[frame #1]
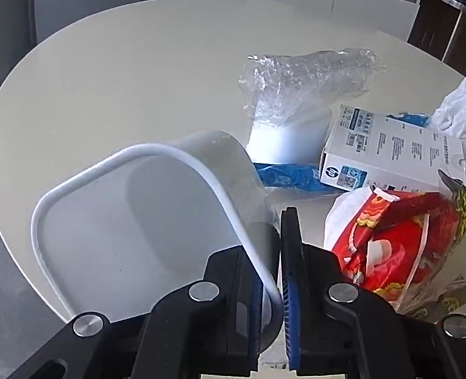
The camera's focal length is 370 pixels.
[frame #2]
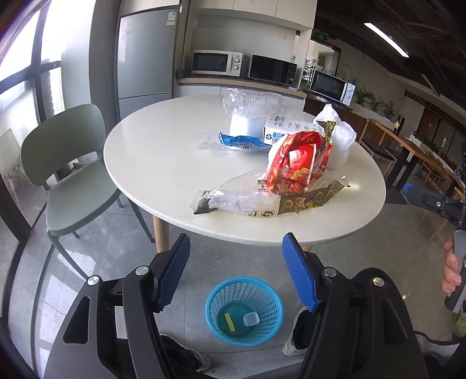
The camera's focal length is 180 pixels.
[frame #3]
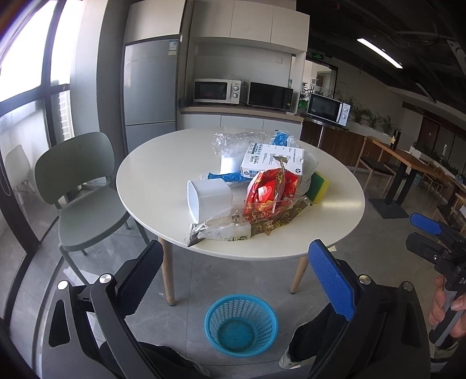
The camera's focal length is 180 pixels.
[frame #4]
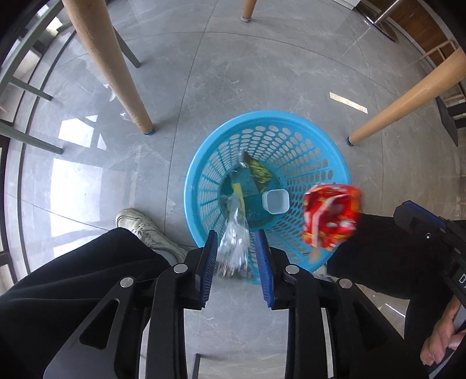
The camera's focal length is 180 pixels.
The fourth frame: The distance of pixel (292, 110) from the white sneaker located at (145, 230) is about 511 mm.
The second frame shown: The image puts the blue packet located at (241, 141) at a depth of 275 mm.
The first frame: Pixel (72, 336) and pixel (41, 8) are 1549 mm apart.
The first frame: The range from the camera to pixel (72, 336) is 73 mm.
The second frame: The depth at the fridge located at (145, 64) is 954 mm.
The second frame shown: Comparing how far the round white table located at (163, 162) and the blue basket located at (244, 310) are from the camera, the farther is the blue basket.
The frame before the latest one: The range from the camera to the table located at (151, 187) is 330 mm.
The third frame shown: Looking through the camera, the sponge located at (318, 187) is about 327 mm away.
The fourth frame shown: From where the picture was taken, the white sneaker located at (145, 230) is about 386 mm away.
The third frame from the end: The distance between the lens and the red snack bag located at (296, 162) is 204 mm.
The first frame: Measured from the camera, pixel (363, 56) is 296 mm away.
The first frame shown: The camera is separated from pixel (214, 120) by 348 mm.
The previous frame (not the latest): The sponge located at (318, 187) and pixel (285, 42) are 1677 mm apart.
